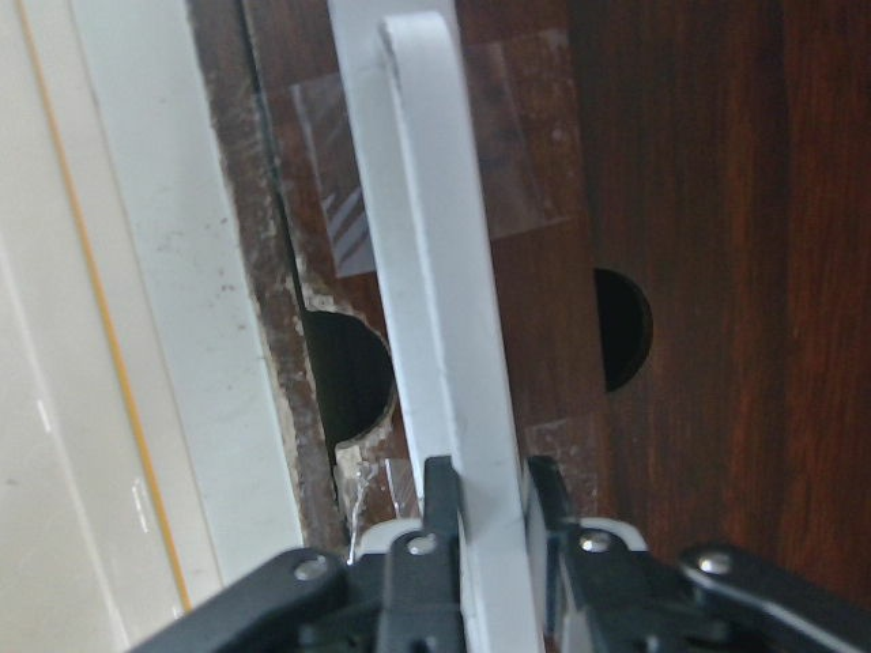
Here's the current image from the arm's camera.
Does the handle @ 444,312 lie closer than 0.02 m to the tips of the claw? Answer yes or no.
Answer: No.
